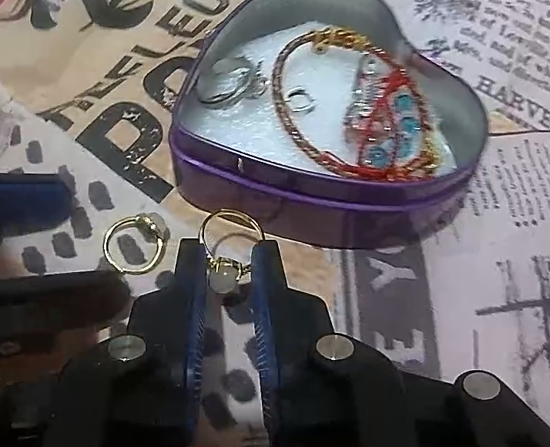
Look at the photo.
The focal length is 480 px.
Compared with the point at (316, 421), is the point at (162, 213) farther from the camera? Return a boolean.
True
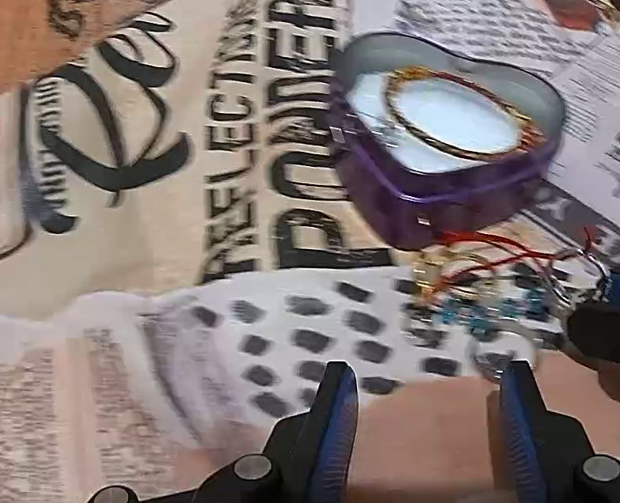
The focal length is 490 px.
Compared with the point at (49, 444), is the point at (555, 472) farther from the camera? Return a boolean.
False
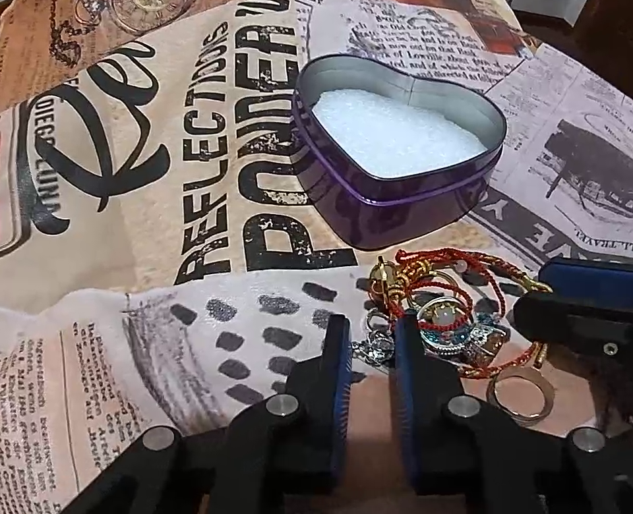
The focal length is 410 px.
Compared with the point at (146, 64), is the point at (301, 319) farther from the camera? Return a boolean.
False
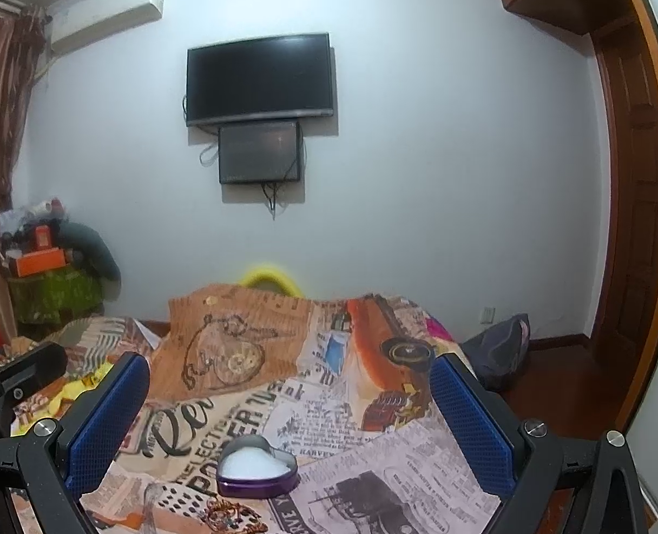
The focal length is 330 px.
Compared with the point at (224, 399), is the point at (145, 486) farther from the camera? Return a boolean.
False
